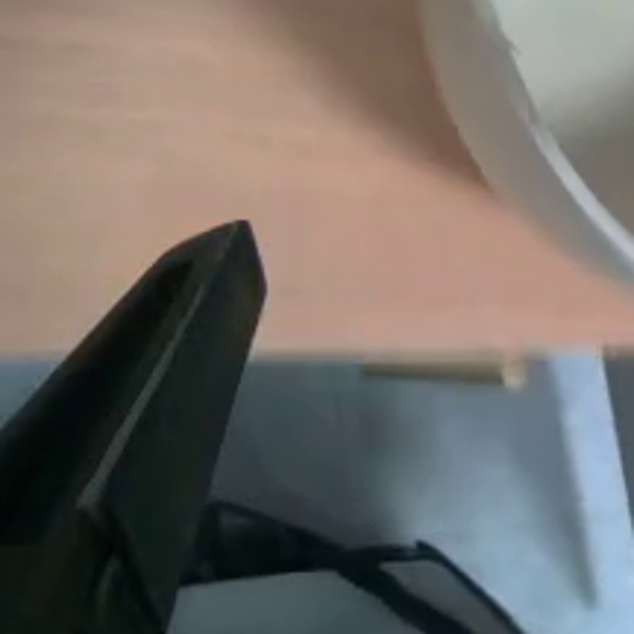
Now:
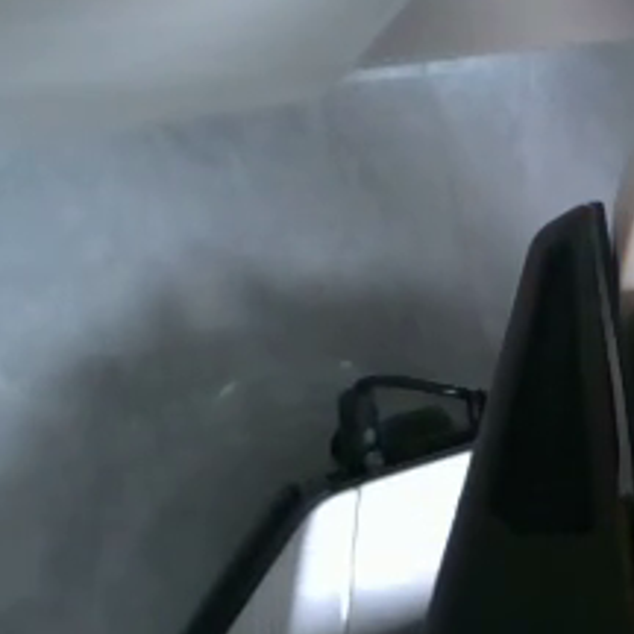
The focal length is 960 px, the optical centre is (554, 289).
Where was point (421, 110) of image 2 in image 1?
hidden
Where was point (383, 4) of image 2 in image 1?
hidden
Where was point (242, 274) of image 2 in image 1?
hidden
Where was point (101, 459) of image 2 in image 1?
out of view
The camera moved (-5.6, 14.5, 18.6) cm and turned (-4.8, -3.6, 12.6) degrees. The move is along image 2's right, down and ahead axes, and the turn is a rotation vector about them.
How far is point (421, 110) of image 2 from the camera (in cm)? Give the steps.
In image 1: hidden, so can't triangulate
Depth by eye ~ 78.1 cm
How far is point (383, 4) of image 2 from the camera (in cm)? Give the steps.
In image 1: hidden, so can't triangulate
Depth by eye ~ 47.8 cm
